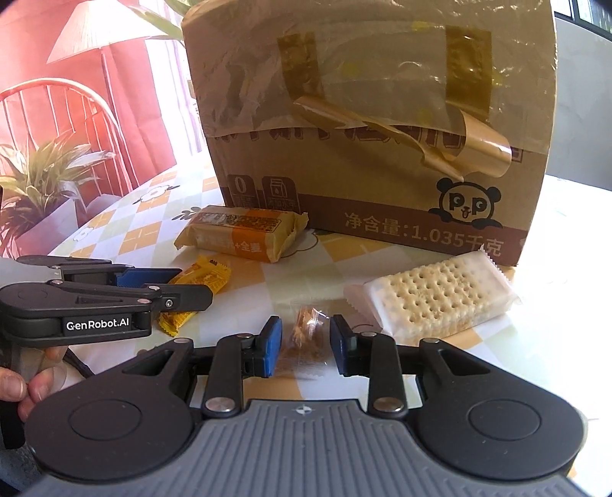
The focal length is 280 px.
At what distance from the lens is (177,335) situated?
184mm

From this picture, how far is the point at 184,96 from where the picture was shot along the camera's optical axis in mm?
549

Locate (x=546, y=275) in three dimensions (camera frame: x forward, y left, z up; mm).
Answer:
(167, -195, -19)

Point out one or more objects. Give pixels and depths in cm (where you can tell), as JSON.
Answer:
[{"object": "cracker packet", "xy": [436, 298], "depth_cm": 15.7}, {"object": "small clear-wrapped snack", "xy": [308, 333]}]

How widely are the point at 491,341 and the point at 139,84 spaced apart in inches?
26.56

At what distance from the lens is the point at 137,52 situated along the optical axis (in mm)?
403

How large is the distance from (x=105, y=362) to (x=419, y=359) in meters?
0.210

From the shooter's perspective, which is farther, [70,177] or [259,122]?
[70,177]

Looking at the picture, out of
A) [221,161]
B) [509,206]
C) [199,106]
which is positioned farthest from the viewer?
[221,161]

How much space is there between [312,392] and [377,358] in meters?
0.076

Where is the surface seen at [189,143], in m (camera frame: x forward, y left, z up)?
(0.606, 0.270, 0.261)

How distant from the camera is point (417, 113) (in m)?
0.152

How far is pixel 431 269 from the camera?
0.567 feet

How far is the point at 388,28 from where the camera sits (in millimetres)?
125

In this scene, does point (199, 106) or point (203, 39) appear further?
point (199, 106)

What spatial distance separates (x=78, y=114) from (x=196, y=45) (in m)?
0.365

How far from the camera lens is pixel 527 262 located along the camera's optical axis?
0.184 meters

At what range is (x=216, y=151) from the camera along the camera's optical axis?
0.837 feet
